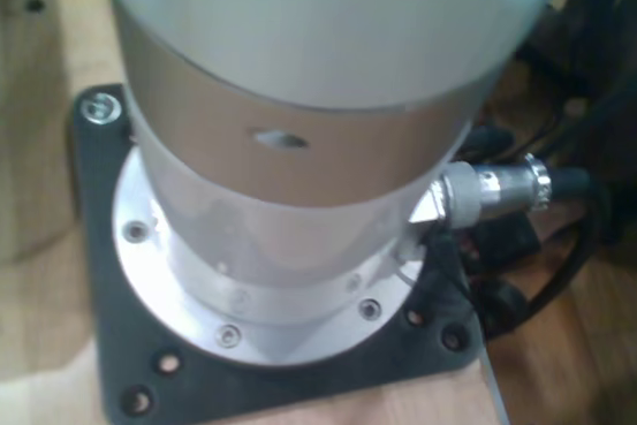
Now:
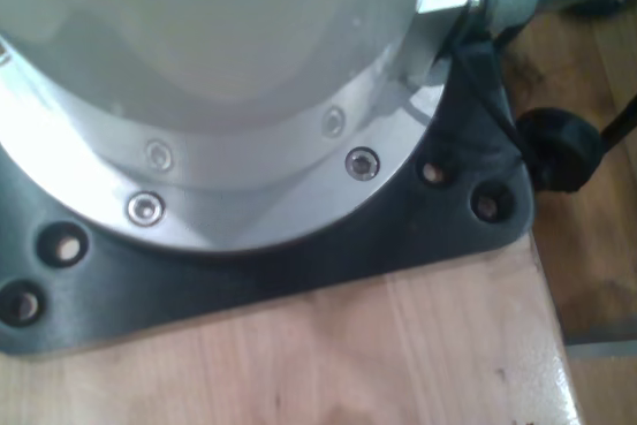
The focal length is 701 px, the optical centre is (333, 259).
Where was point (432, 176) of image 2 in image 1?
[414, 319]
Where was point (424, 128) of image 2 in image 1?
[409, 287]
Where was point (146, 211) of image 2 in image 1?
[228, 338]
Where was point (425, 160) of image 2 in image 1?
[410, 308]
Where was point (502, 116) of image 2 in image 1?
[459, 281]
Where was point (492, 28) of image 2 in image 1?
[452, 227]
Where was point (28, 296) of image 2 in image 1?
[141, 396]
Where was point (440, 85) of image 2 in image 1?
[419, 261]
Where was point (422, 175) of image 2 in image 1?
[407, 318]
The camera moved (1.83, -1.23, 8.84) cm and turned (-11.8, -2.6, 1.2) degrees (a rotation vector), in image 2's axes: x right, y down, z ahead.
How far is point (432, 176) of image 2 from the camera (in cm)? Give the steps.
In image 1: (414, 319)
Lens distortion: small
Corrected for the turn = (414, 319) rotated by (11.8, 2.6, -1.2) degrees = (447, 172)
Shift in x = 447 - 432 = 15 px
Pixels from centre = 447 - 333 = 114 px
Depth = (focal length * move right - pixels from centre * move ahead) / shift = (701 * 1.83 - 114 * 8.84) / 15 = (1282.83 - 1007.76) / 15 = 275.07 / 15 = 18.3 cm
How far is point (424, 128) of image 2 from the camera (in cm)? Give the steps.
In image 1: (409, 287)
Lens distortion: small
Corrected for the turn = (409, 287) rotated by (11.8, 2.6, -1.2) degrees = (442, 139)
Shift in x = 442 - 424 = 18 px
Pixels from centre = 442 - 333 = 109 px
Depth = (focal length * move right - pixels from centre * move ahead) / shift = (701 * 1.83 - 109 * 8.84) / 18 = (1282.83 - 963.56) / 18 = 319.27 / 18 = 17.7 cm
